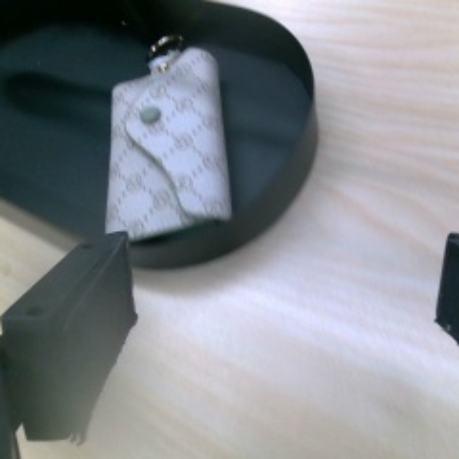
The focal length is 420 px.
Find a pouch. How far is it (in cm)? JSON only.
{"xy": [171, 144], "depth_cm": 19.9}
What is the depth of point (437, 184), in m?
0.19
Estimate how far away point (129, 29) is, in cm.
28.8
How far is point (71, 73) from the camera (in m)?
0.28
